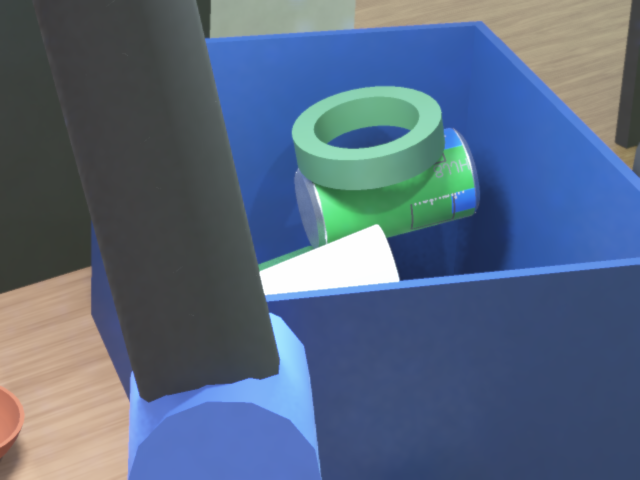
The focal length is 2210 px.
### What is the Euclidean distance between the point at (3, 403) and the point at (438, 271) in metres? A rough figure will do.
0.4m.

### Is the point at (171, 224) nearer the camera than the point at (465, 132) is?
Yes.

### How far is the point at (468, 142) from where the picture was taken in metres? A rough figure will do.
1.7m.

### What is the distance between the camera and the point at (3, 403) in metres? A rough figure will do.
1.5m.

